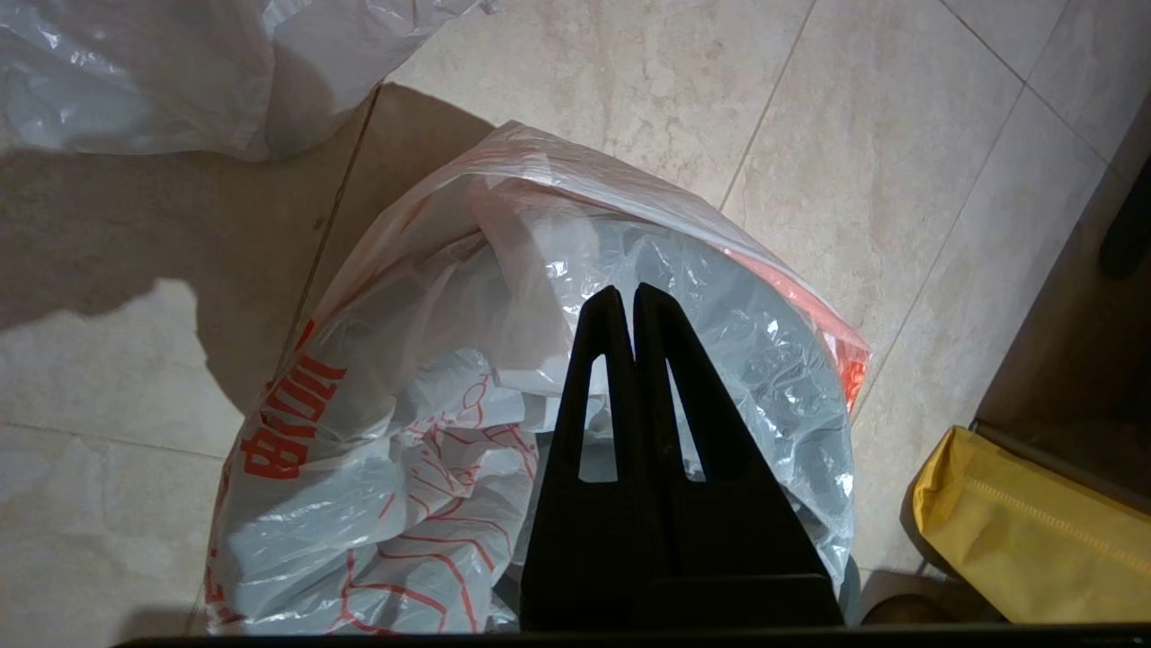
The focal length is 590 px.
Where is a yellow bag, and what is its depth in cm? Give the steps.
Location: (1025, 531)
Edge pixels: (1002, 613), (1071, 466)
Span in pixels = sqrt((1071 - 1002)^2 + (613 - 466)^2) = 162 px
True span: about 18.5 cm
Distance = focal length * true span / span in pixels = 590 * 18.5 / 162 = 67.4 cm
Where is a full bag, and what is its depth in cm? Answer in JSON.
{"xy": [136, 72], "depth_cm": 30.1}
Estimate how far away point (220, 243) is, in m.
0.400
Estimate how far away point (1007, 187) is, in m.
0.662
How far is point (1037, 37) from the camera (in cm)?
61.1
